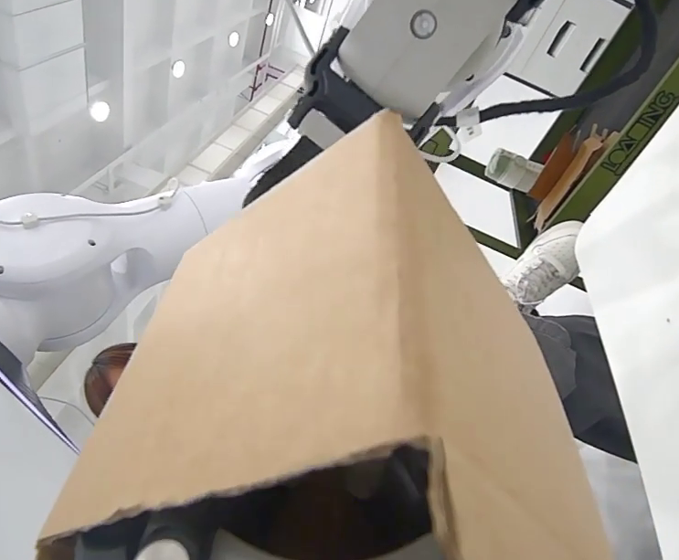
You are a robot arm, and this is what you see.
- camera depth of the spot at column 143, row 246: 0.41 m
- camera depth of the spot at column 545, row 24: 1.35 m
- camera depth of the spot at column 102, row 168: 4.43 m
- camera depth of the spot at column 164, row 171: 5.03 m
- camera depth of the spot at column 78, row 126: 4.06 m
